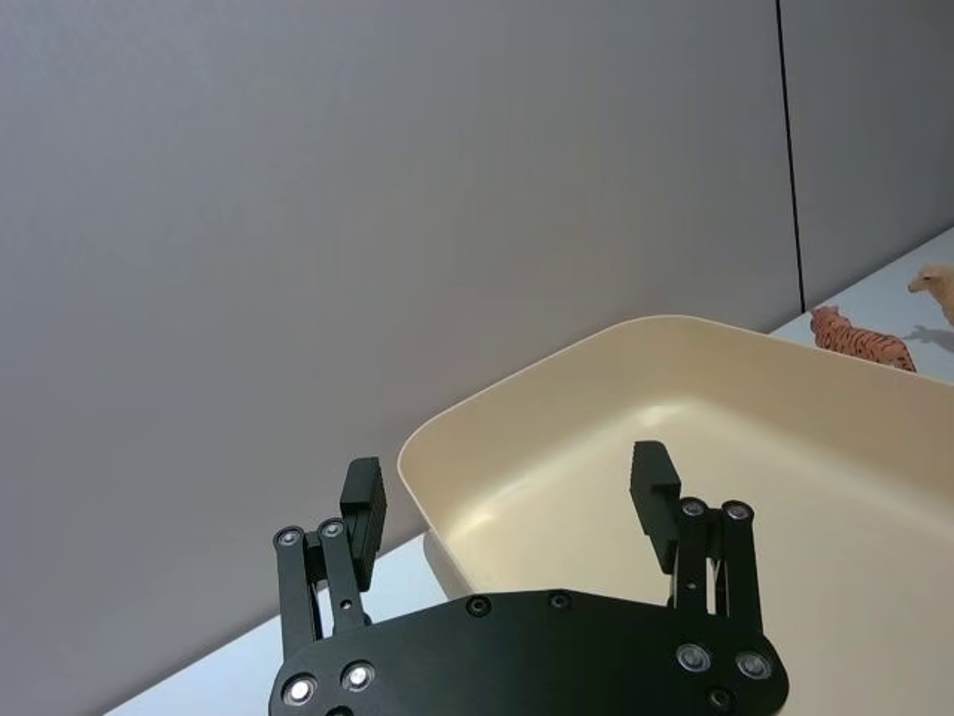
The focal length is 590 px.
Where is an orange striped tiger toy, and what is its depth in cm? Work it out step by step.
Pixel: (832, 328)
Edge pixels: (811, 322), (907, 349)
Size in the image = √((907 - 811)² + (349 - 322)²) = 100 px
Real size ≈ 7.0 cm
Distance from the camera = focal length × real size / size in the image = 590 × 7.0 / 100 = 41.3 cm
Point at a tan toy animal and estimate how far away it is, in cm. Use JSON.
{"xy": [935, 276], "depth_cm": 44.4}
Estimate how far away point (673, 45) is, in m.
0.418
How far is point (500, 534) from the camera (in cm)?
37.2
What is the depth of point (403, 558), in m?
0.401
